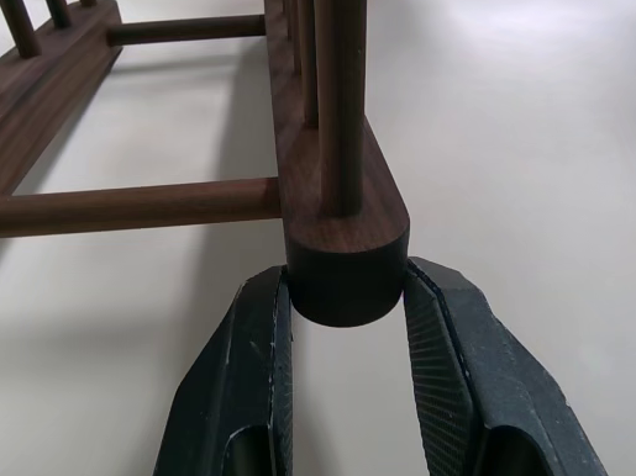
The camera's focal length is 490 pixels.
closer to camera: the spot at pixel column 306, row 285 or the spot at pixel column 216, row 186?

spot at pixel column 306, row 285

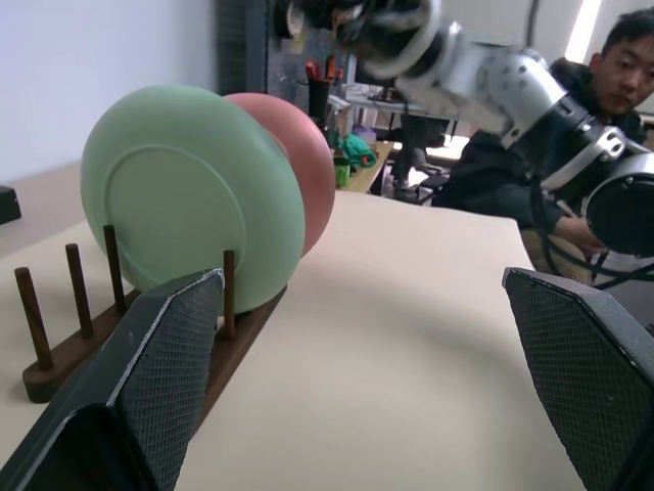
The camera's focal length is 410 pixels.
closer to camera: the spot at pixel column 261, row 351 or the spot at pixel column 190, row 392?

spot at pixel column 190, row 392

